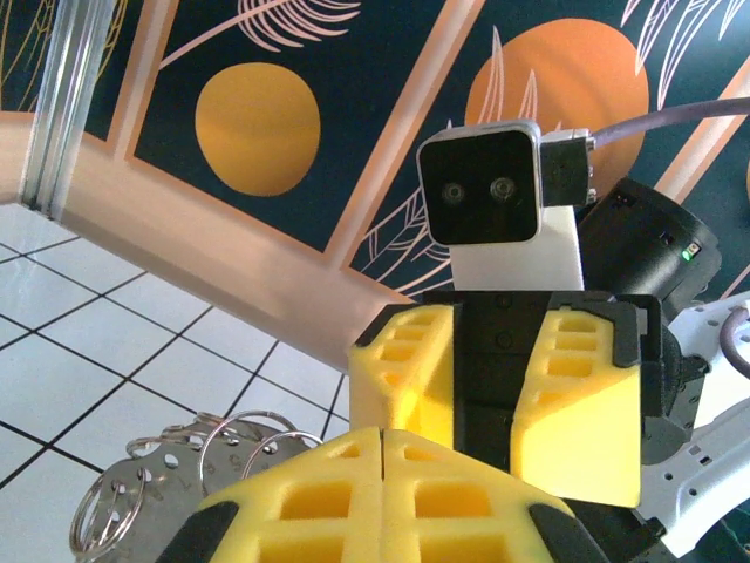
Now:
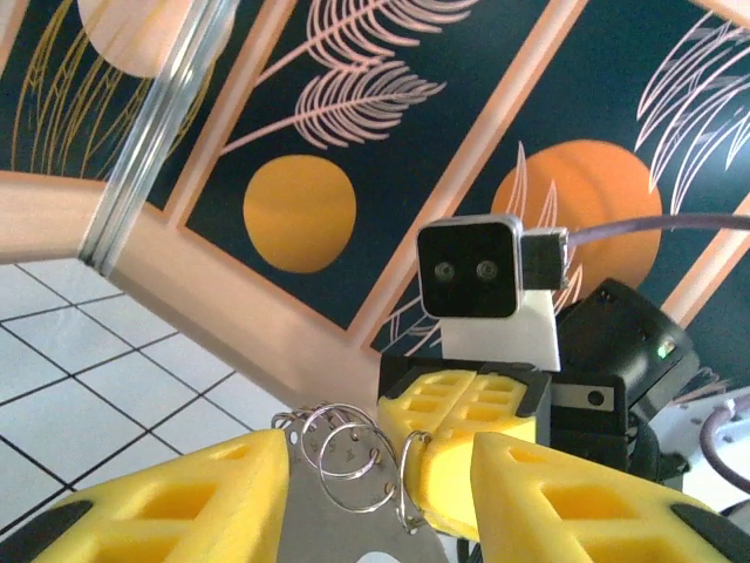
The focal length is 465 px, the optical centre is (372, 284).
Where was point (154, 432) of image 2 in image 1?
[133, 379]
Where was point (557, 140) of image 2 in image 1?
[535, 20]
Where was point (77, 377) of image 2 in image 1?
[40, 331]
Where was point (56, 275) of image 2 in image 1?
[0, 224]
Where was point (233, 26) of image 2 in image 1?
out of view
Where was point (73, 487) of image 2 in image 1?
[54, 446]
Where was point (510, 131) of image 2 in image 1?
[482, 15]
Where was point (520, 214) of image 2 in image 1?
[498, 109]
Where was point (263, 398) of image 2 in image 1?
[245, 330]
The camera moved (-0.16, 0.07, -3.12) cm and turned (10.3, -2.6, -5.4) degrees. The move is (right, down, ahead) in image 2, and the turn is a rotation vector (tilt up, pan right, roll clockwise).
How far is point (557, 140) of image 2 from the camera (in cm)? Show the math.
In image 1: (535, 20)
Lens distortion: small
With the camera's turn undone = (535, 20) rotated by (-10.3, 2.6, 5.4) degrees = (565, 134)
Shift in x = 565 − 557 = 8 px, too small to triangulate
Depth by eye ≈ 62.3 cm
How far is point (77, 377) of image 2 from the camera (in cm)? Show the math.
In image 1: (40, 331)
Lens distortion: small
With the camera's turn undone = (40, 331) rotated by (-10.3, 2.6, 5.4) degrees = (55, 384)
Shift in x = 55 − 77 = -22 px
Pixels from centre = 55 − 372 = -317 px
Depth = (focal length × move right − pixels from centre × move ahead) ÷ shift = (465 × (-0.16) − (-317) × (-3.12)) ÷ (-22) = (-74.4 − 989.04) ÷ (-22) = -1063.44 ÷ (-22) = 48.3 cm
